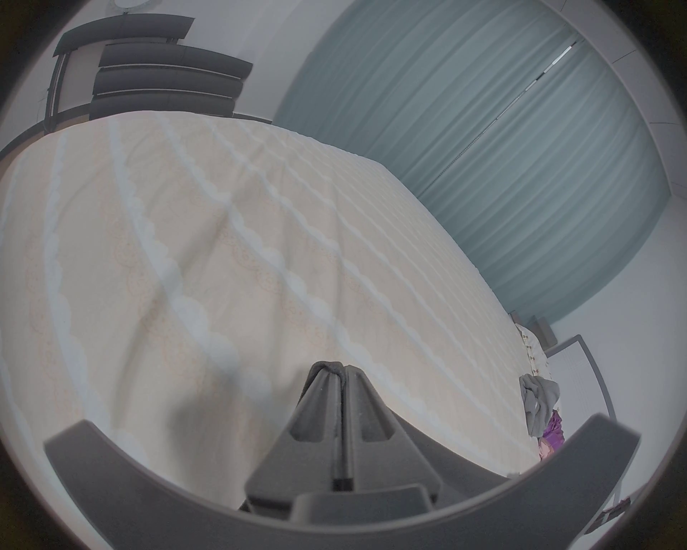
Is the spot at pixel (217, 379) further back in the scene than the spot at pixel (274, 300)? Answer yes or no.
No.
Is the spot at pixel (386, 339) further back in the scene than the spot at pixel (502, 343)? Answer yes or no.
No.
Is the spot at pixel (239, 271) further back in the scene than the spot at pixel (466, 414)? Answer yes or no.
No.
